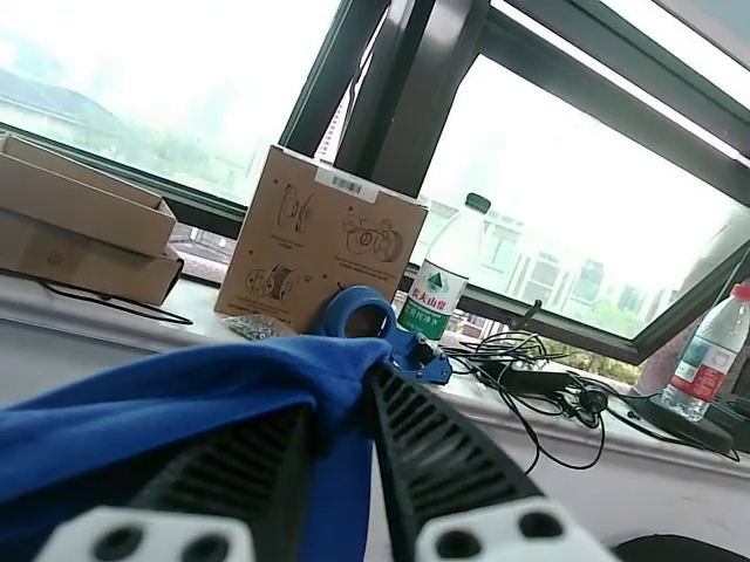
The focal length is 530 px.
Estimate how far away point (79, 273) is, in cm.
48.8
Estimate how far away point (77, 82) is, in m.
0.773
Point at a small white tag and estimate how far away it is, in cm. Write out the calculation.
Pixel: (363, 190)
Edge pixels: (316, 171), (376, 195)
Size in the image = √((376 - 316)² + (195 - 171)²) = 65 px
Actual size ≈ 6.8 cm
Depth = focal length · actual size / size in the image = 530 · 6.8 / 65 = 55.4 cm
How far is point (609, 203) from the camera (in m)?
1.071
